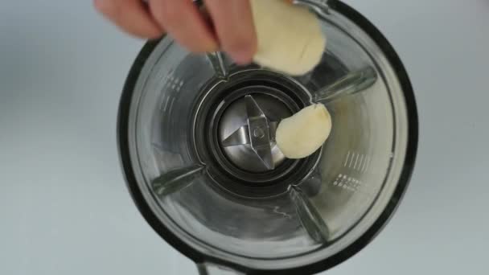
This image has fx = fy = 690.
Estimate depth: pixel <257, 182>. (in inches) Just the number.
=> 19.5
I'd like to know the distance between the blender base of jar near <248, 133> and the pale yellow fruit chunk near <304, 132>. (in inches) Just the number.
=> 2.6
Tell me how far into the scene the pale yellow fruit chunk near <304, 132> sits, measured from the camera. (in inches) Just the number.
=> 17.2
